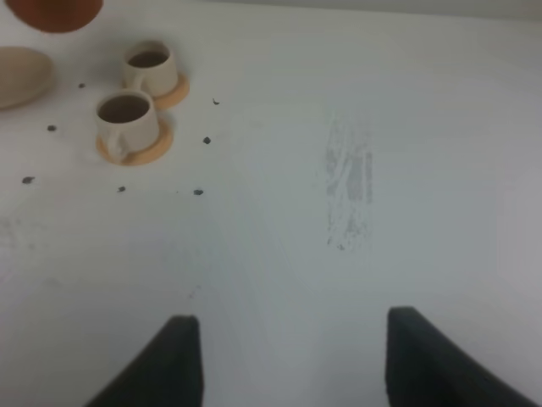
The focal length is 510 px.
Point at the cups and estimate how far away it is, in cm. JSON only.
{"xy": [125, 119], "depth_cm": 49.5}
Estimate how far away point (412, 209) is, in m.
0.457
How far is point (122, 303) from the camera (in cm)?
39.4
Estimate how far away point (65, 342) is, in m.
0.372
